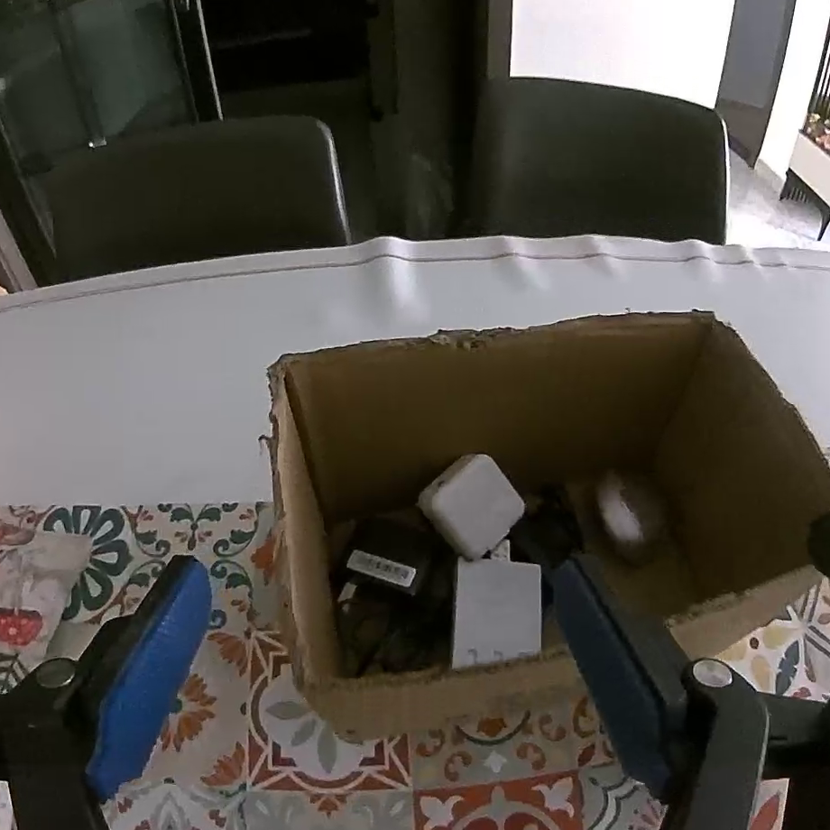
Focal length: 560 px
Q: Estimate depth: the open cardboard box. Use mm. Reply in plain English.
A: About 237 mm from the camera.
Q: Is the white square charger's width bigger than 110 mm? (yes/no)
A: no
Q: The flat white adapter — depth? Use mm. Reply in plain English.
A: 277 mm or so.
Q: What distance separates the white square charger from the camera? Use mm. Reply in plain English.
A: It's about 289 mm away.
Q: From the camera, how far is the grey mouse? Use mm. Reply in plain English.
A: Estimated at 311 mm.
